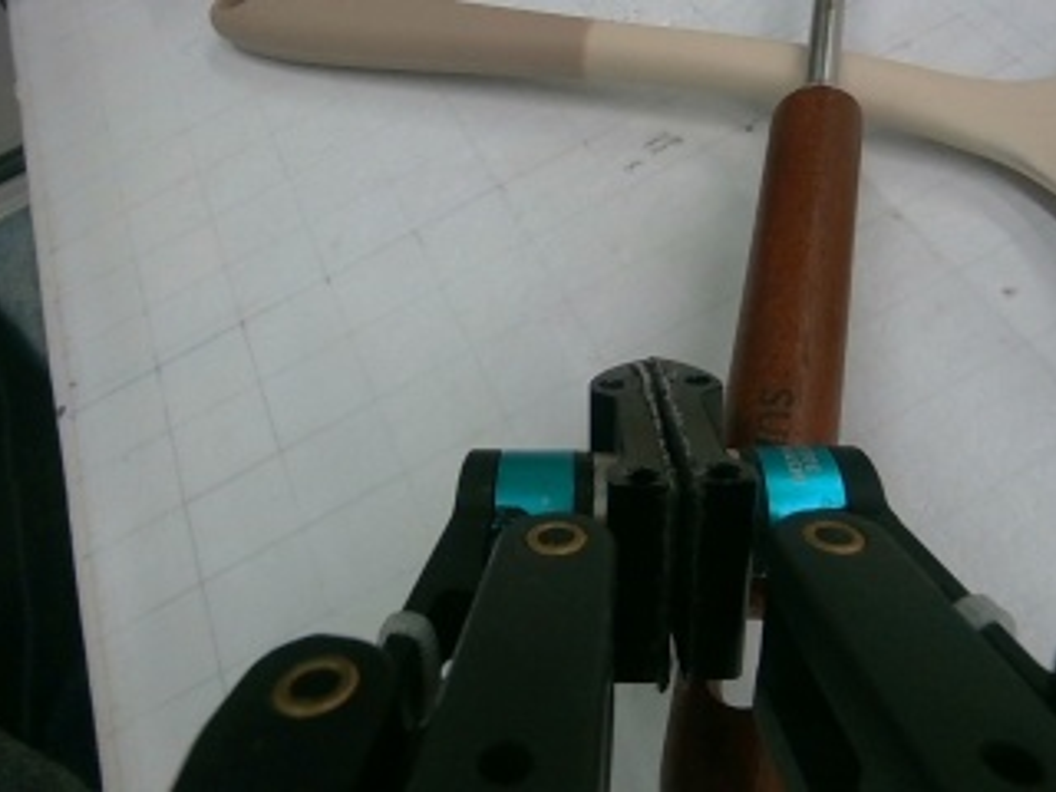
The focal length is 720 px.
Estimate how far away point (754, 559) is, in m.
0.080
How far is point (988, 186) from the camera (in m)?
0.153
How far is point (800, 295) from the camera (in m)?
0.105
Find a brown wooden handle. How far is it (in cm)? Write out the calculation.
Location: (790, 338)
Edge pixels: (751, 264), (850, 272)
Apparent size = √((850 - 751)² + (272 - 264)²) = 99 px
True size ≈ 1.5 cm
Distance = focal length × true size / apparent size = 720 × 1.5 / 99 = 10.9 cm
